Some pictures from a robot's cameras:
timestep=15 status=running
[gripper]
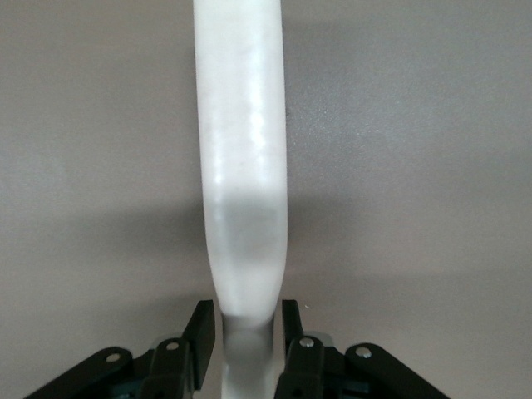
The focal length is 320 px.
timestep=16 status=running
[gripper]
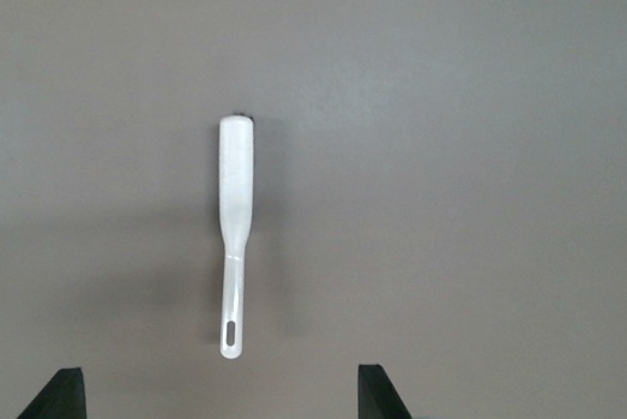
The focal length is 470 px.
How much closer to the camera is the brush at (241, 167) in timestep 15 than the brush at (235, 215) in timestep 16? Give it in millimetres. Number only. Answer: 407
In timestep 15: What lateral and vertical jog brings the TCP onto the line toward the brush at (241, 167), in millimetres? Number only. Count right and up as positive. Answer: 0, 77
